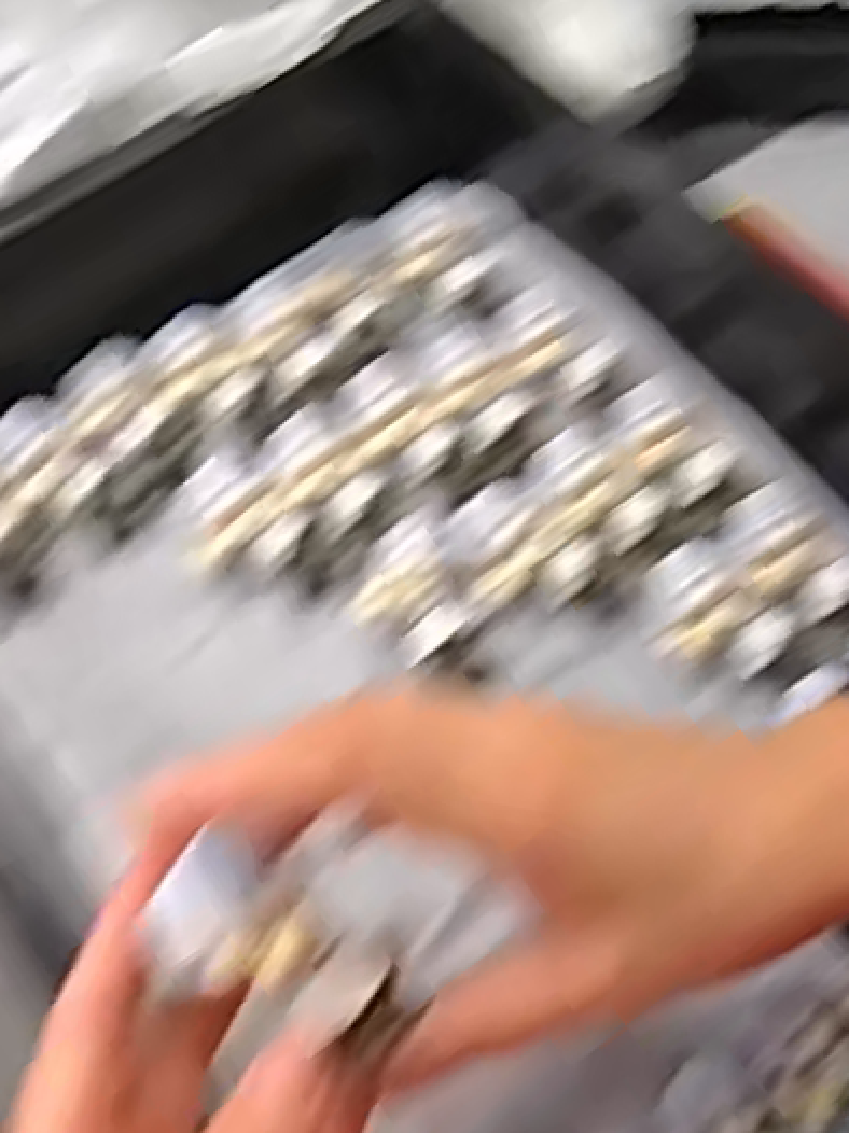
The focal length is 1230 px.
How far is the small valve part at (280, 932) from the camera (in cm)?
26.4
